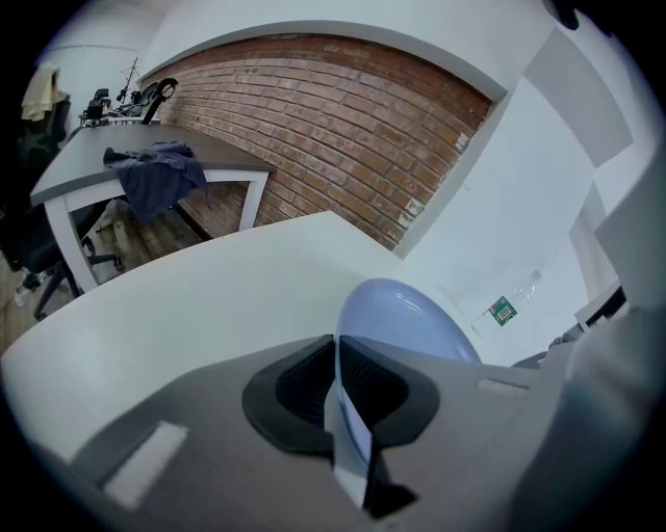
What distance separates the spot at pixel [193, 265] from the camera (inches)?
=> About 4.6 in.
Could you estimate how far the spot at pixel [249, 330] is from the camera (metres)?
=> The spot at pixel [249, 330] sits about 0.109 m away.
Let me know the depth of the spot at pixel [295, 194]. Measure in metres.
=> 0.671 m or so.
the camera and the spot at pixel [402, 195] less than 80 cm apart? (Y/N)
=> Y
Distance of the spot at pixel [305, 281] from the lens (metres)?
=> Its depth is about 0.184 m.
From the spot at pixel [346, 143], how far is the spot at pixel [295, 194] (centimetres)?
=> Just about 30.9 cm.
